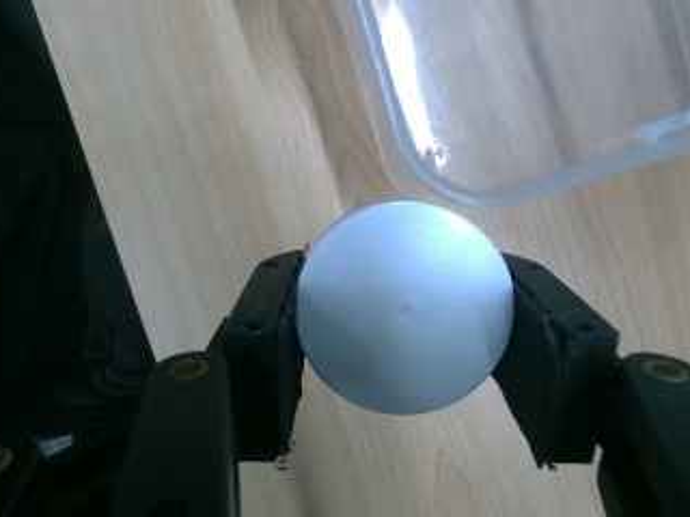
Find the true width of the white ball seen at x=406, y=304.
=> 4.0 cm or so.
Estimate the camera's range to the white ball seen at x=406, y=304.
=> About 8.5 cm from the camera.
